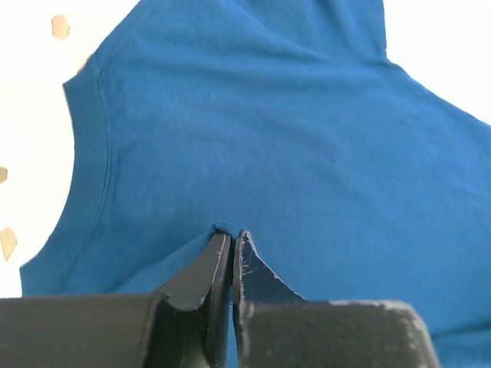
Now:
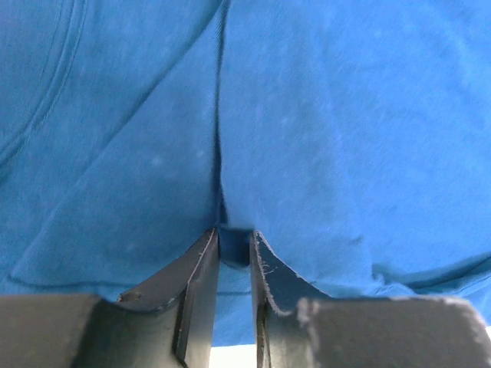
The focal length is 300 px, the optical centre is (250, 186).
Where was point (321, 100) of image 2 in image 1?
hidden
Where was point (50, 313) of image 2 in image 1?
on the gripper
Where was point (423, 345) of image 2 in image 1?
on the gripper
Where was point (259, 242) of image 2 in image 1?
on the gripper
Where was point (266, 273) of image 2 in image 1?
on the gripper
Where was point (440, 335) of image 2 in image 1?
on the gripper
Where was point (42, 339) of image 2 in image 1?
on the gripper
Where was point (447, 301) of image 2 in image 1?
on the gripper
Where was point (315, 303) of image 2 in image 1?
on the gripper
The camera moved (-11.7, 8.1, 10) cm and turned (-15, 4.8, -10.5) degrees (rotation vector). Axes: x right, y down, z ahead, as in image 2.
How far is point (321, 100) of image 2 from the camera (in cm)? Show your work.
Same point in image 1: hidden, so can't triangulate
Estimated depth ≈ 15.8 cm
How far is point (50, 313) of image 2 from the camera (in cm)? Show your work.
Same point in image 1: it moves with the camera, so can't triangulate
Estimated depth ≈ 3.2 cm
